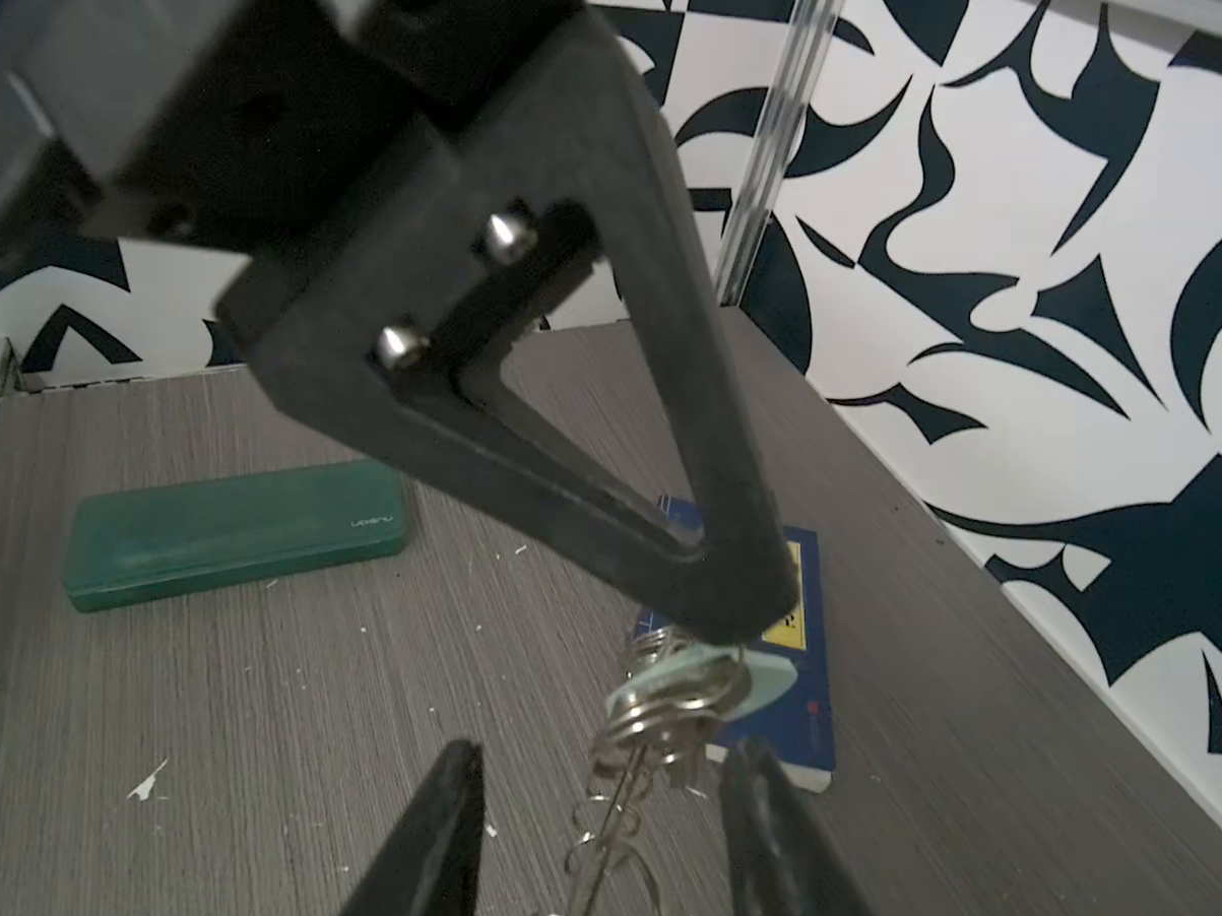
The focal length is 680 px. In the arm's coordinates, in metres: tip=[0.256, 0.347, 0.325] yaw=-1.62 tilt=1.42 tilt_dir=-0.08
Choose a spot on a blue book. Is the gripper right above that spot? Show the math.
Blue book: at (791, 722)
Where the gripper would land: below the picture
Offset right in the picture ~ 0.173 m
Offset up in the picture ~ 0.181 m
Picture right, in the arm's axes = (cos(yaw), sin(yaw)) = (cos(-1.62), sin(-1.62)) = (-0.049, -0.999)
Picture up, in the arm's axes = (-sin(yaw), cos(yaw)) = (0.999, -0.049)
Move = offset right * picture right + offset up * picture up = 0.173 * (-0.049, -0.999) + 0.181 * (0.999, -0.049) = (0.172, -0.182) m
Target = tip + move = (0.256, 0.347) + (0.172, -0.182) = (0.428, 0.165) m
Length of the move = sqrt(0.172**2 + (-0.182)**2) = 0.250 m
Lined up (within 0.02 m)? 0.250 >= 0.02, so no
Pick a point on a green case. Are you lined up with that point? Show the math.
Green case: at (216, 532)
Where the gripper would land: below the picture
Offset right in the picture ~ -0.201 m
Offset up in the picture ~ 0.263 m
Picture right, in the arm's axes = (cos(yaw), sin(yaw)) = (cos(-1.62), sin(-1.62)) = (-0.049, -0.999)
Picture up, in the arm's axes = (-sin(yaw), cos(yaw)) = (0.999, -0.049)
Move = offset right * picture right + offset up * picture up = -0.201 * (-0.049, -0.999) + 0.263 * (0.999, -0.049) = (0.273, 0.188) m
Target = tip + move = (0.256, 0.347) + (0.273, 0.188) = (0.529, 0.535) m
Length of the move = sqrt(0.273**2 + 0.188**2) = 0.331 m
Lined up (within 0.02 m)? 0.331 >= 0.02, so no
